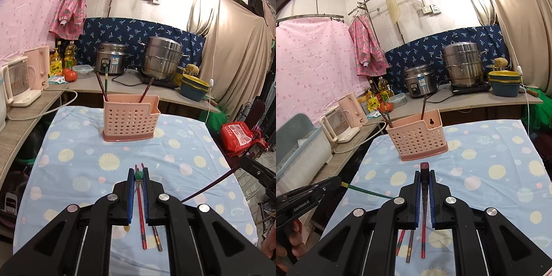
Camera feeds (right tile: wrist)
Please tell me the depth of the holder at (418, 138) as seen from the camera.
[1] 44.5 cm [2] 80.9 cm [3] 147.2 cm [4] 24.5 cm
[1]
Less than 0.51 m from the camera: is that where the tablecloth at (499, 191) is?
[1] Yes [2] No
[1]
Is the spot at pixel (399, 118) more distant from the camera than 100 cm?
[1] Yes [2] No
[2]
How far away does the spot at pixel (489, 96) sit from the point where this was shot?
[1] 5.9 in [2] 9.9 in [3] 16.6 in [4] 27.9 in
[4]
